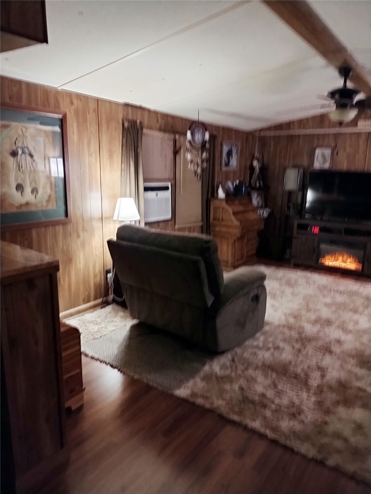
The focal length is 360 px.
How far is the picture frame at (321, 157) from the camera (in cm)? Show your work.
Edge pixels: (322, 147), (322, 169)
Real span: about 36.3 cm
Span in pixels = 169 - 147 = 22 px
Distance = focal length * real span / span in pixels = 360 * 36.3 / 22 = 594.0 cm
